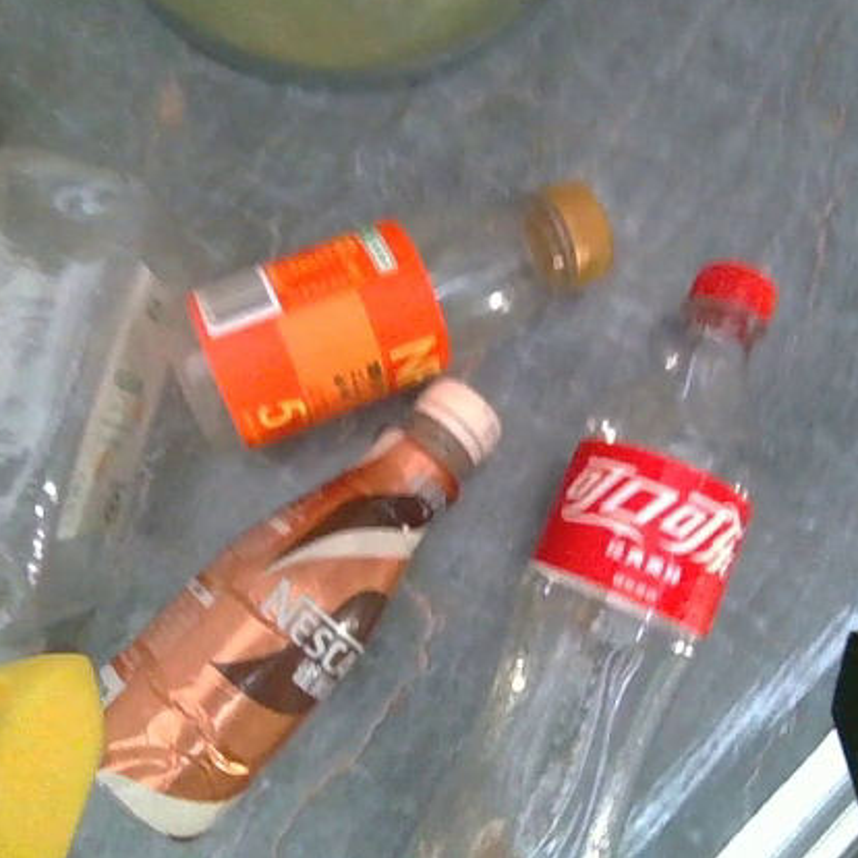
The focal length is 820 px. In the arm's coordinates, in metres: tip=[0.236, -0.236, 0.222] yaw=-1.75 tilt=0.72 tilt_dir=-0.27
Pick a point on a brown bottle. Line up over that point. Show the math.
Brown bottle: pixel (299, 618)
Where the gripper would land: (425, 619)
Gap right in the image: about -0.038 m
Gap up in the image: about 0.002 m
Image right, in the arm's axes = (cos(yaw), sin(yaw)) = (cos(-1.75), sin(-1.75)) = (-0.178, -0.984)
Image up, in the arm's axes = (-sin(yaw), cos(yaw)) = (0.984, -0.178)
Move = gap right * image right + gap up * image up = -0.038 * (-0.178, -0.984) + 0.002 * (0.984, -0.178) = (0.009, 0.037) m
New position = tip + move = (0.236, -0.236) + (0.009, 0.037) = (0.245, -0.199) m
Length of the move = sqrt(0.009^2 + 0.037^2) = 0.038 m
Lined up to begin with (within 0.02 m)? 0.038 >= 0.02, so no
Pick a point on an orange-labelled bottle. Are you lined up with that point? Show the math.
Orange-labelled bottle: pixel (330, 338)
Where the gripper would land: (425, 619)
Gap right in the image: about -0.031 m
Gap up in the image: about 0.089 m
Image right, in the arm's axes = (cos(yaw), sin(yaw)) = (cos(-1.75), sin(-1.75)) = (-0.178, -0.984)
Image up, in the arm's axes = (-sin(yaw), cos(yaw)) = (0.984, -0.178)
Move = gap right * image right + gap up * image up = -0.031 * (-0.178, -0.984) + 0.089 * (0.984, -0.178) = (0.093, 0.015) m
New position = tip + move = (0.236, -0.236) + (0.093, 0.015) = (0.329, -0.221) m
Length of the move = sqrt(0.093^2 + 0.015^2) = 0.094 m
Lined up (within 0.02 m)? 0.094 >= 0.02, so no
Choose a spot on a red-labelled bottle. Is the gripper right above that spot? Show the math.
Red-labelled bottle: pixel (641, 533)
Where the gripper would land: (425, 619)
Gap right in the image: about 0.065 m
Gap up in the image: about 0.027 m
Image right, in the arm's axes = (cos(yaw), sin(yaw)) = (cos(-1.75), sin(-1.75)) = (-0.178, -0.984)
Image up, in the arm's axes = (-sin(yaw), cos(yaw)) = (0.984, -0.178)
Move = gap right * image right + gap up * image up = 0.065 * (-0.178, -0.984) + 0.027 * (0.984, -0.178) = (0.015, -0.069) m
New position = tip + move = (0.236, -0.236) + (0.015, -0.069) = (0.251, -0.305) m
Length of the move = sqrt(0.015^2 + (-0.069)^2) = 0.071 m
Lined up (within 0.02 m)? 0.071 >= 0.02, so no
